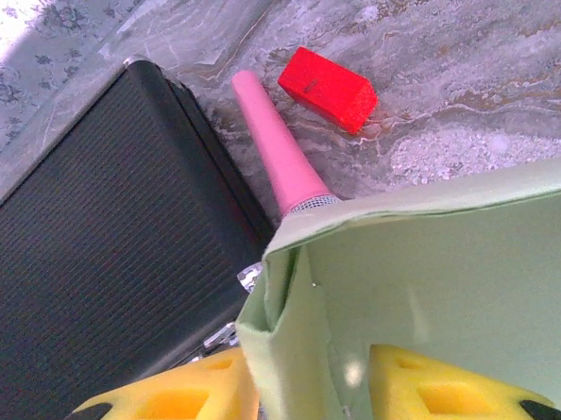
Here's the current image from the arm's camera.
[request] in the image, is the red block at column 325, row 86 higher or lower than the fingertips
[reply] higher
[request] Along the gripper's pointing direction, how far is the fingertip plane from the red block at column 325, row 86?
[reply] about 18.7 centimetres
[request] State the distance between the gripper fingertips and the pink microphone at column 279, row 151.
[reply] about 17.7 centimetres
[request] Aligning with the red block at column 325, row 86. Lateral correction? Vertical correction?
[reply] right: 0.8 centimetres, then up: 5.1 centimetres
